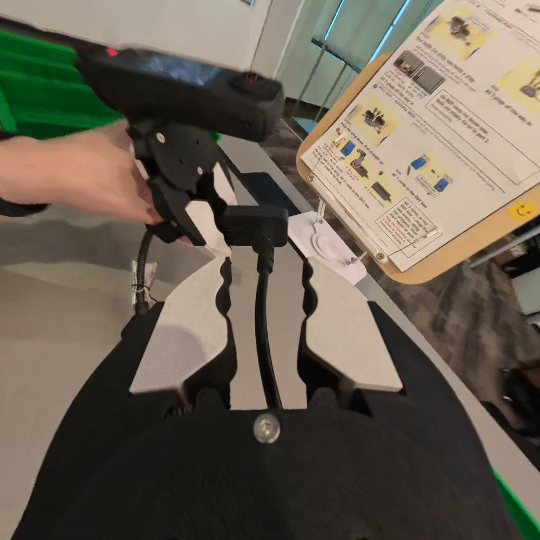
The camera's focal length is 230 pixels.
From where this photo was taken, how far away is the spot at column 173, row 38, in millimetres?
2228 millimetres
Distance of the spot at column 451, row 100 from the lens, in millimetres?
331 millimetres
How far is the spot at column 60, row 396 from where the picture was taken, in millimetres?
227 millimetres
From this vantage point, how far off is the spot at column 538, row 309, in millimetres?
2965 millimetres
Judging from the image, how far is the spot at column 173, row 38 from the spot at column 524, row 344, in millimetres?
4907 millimetres
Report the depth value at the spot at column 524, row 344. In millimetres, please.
2524 millimetres
